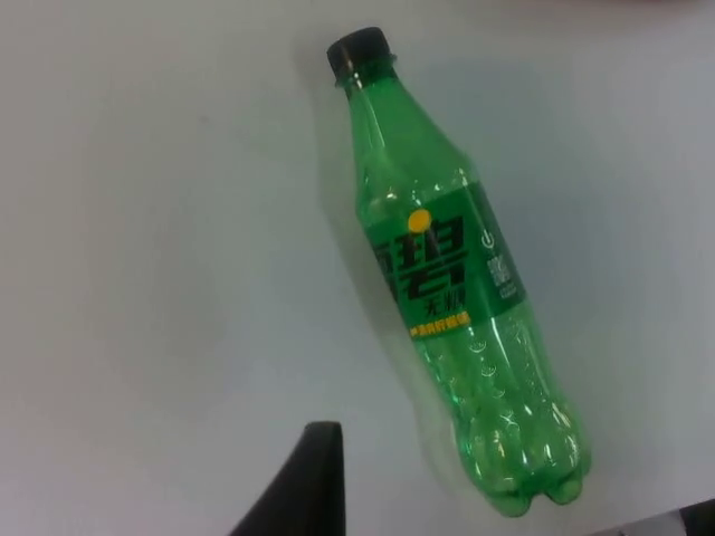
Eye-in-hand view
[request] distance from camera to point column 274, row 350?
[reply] 13.0 inches
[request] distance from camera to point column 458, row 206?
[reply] 12.0 inches
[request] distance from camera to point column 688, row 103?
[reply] 17.0 inches
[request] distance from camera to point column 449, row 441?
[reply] 4.2 inches
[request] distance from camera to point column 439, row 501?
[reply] 3.5 inches
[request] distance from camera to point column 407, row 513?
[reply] 13.6 inches
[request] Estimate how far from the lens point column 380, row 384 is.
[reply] 13.7 inches
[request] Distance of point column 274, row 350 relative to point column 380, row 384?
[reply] 2.3 inches
